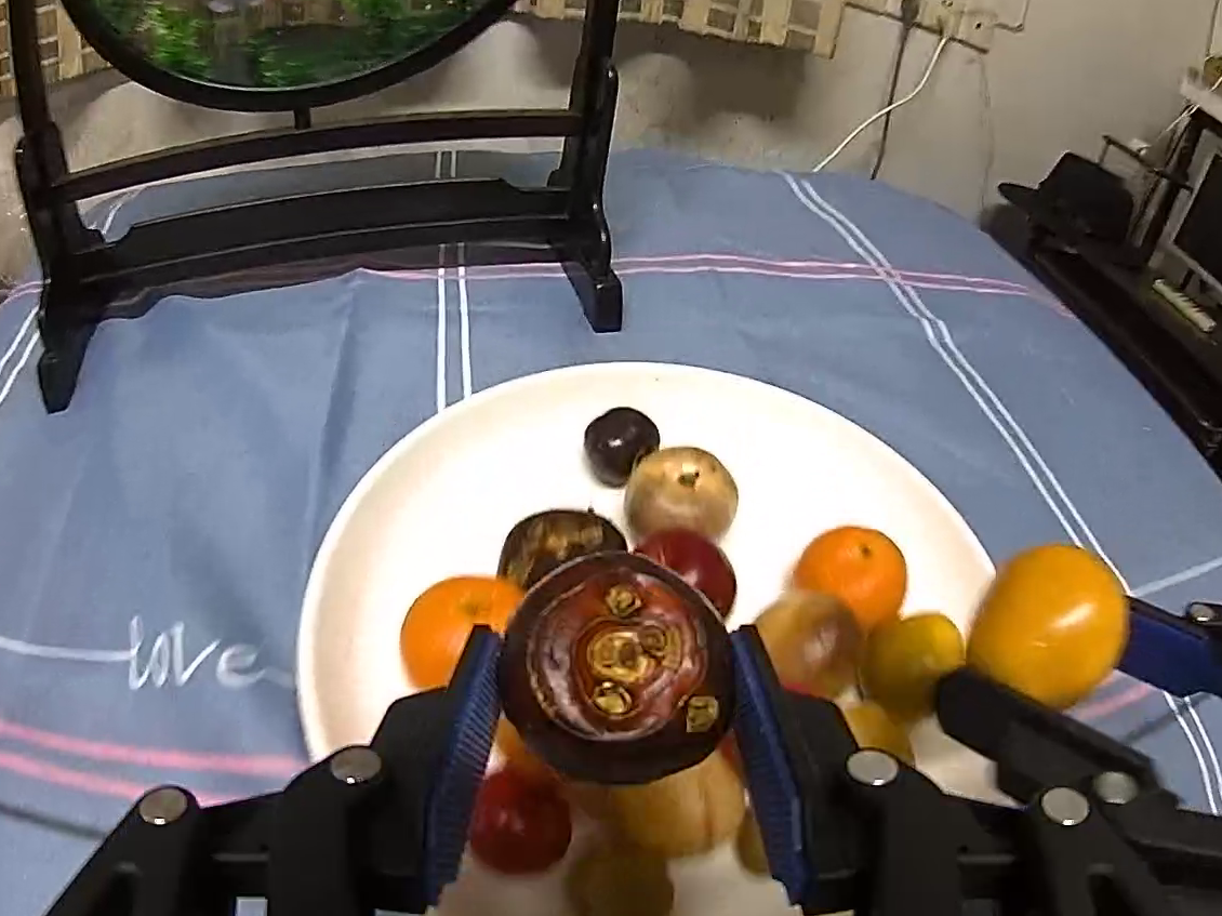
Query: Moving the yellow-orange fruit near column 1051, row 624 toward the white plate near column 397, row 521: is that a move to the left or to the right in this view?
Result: left
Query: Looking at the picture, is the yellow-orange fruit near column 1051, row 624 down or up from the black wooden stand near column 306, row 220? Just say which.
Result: down
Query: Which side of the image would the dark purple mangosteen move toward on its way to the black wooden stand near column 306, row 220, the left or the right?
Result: left
